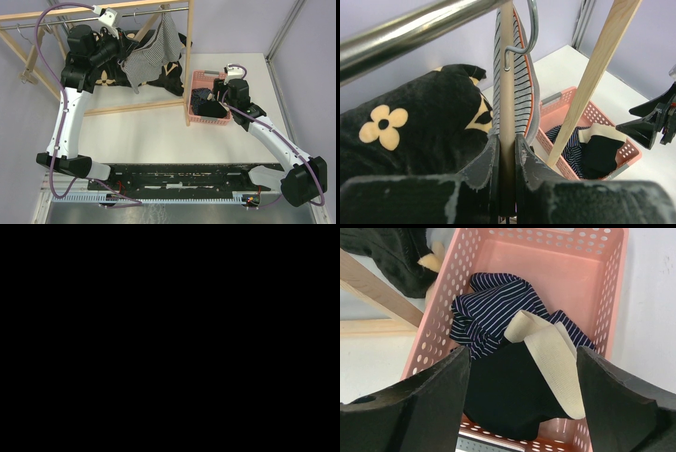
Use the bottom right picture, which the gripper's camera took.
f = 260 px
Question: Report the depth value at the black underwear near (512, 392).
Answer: 10.2 inches

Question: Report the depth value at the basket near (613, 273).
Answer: 12.5 inches

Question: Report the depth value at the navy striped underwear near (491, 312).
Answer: 12.2 inches

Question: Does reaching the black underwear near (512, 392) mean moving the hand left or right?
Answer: left

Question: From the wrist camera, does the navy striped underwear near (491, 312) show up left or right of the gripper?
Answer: left

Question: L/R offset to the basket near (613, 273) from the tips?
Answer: 4.4 inches right

